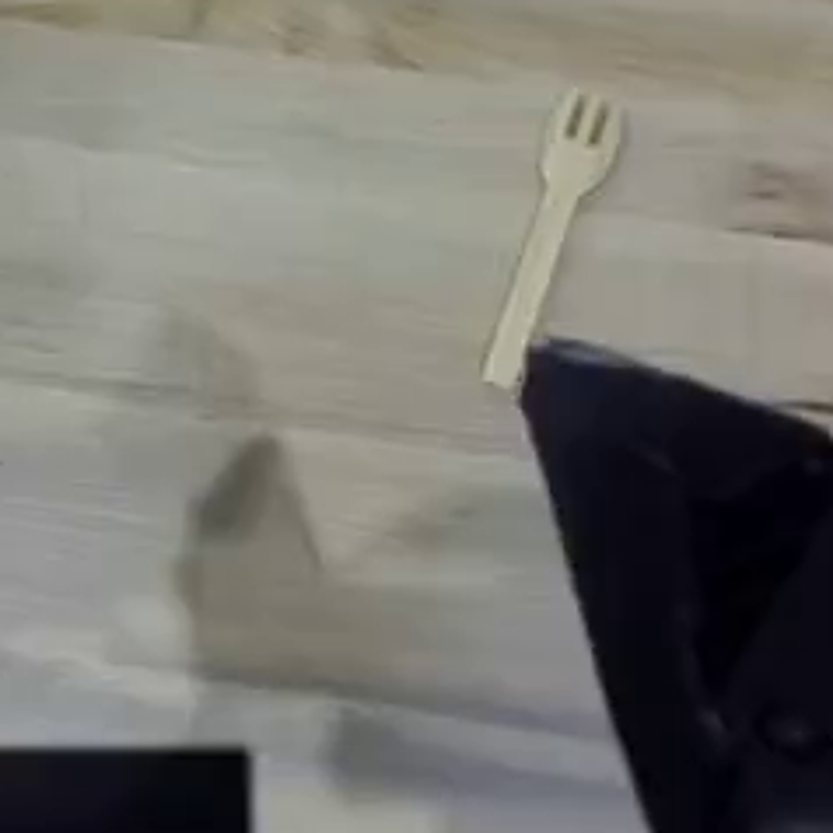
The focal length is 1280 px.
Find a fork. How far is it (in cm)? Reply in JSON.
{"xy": [554, 232], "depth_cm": 45.6}
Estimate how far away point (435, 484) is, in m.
0.45
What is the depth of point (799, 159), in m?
0.46
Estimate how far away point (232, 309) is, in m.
0.46
